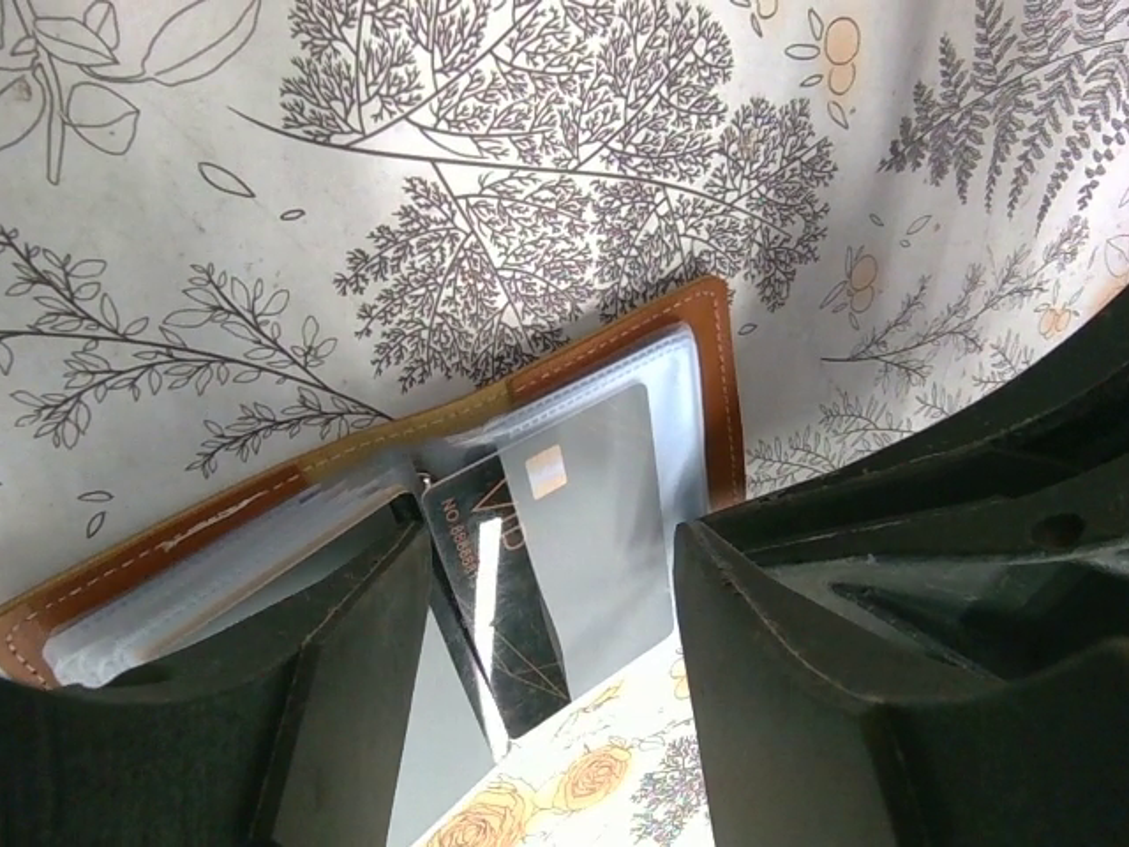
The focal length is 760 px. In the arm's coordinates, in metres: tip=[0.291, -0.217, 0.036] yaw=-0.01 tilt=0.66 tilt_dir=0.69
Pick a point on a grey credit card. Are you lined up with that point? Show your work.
Grey credit card: at (591, 532)
Where the gripper would land if lowered straight down: (523, 497)
Gap right in the image ~ 0.018 m
Gap up in the image ~ -0.015 m
Image right, in the arm's axes = (cos(yaw), sin(yaw)) = (cos(-0.01), sin(-0.01)) = (1.000, -0.010)
Image up, in the arm's axes = (-sin(yaw), cos(yaw)) = (0.010, 1.000)
Move = gap right * image right + gap up * image up = 0.018 * (1.000, -0.010) + (-0.015) * (0.010, 1.000) = (0.018, -0.015) m
New position = tip + move = (0.291, -0.217) + (0.018, -0.015) = (0.309, -0.232) m
Distance to move = sqrt(0.018**2 + (-0.015)**2) = 0.023 m
Lined up (within 0.02 m)? 0.023 >= 0.02, so no
